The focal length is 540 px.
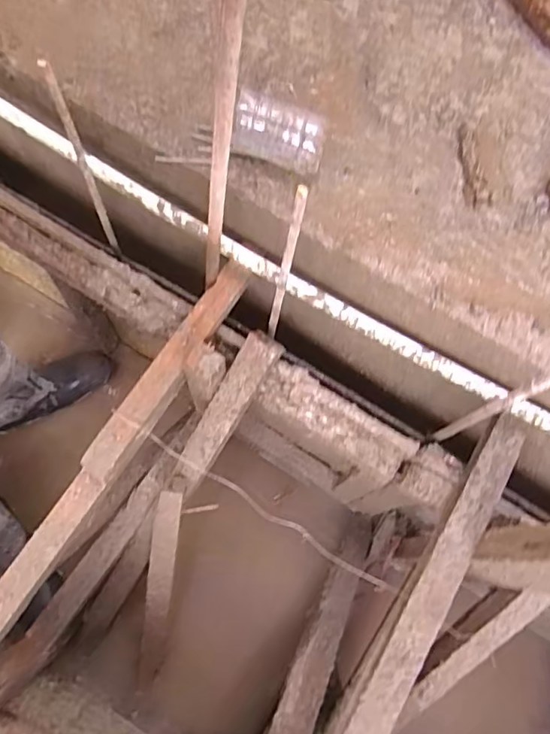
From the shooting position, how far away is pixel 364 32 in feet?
2.773

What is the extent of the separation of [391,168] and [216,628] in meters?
0.938

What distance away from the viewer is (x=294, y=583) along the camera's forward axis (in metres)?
1.103

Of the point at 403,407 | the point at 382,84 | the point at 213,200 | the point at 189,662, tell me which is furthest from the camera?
the point at 189,662

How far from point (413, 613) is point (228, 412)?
362 millimetres

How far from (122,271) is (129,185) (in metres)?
0.141

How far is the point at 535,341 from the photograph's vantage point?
69.8 centimetres

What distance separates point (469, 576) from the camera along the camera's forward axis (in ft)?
2.546

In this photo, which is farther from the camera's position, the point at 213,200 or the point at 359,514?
the point at 359,514

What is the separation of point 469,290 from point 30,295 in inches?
38.36

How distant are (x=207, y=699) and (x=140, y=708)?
127 mm

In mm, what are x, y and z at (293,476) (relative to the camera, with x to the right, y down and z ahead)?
(38, 227, 1130)

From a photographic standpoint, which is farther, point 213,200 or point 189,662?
point 189,662

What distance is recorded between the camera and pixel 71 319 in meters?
1.229

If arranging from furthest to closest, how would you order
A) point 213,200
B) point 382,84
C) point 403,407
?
point 403,407, point 382,84, point 213,200

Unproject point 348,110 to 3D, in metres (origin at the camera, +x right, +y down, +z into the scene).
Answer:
(0.108, -0.378, 0.802)

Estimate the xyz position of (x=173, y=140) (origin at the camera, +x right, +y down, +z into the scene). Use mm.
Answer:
(-140, -315, 754)

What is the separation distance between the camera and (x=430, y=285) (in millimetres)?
712

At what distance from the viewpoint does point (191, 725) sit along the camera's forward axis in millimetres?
1008

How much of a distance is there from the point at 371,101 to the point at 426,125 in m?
0.090

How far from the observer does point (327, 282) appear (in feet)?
2.598

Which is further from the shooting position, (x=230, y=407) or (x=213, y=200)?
(x=230, y=407)

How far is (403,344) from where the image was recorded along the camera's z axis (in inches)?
29.11
